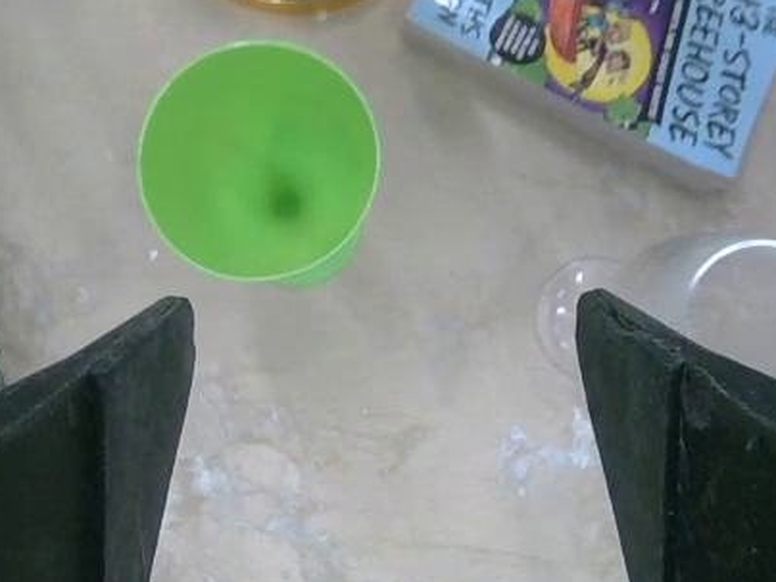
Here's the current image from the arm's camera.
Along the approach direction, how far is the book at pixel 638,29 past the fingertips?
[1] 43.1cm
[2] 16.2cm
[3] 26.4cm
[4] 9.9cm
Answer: [3] 26.4cm
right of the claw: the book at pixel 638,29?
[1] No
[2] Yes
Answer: [2] Yes
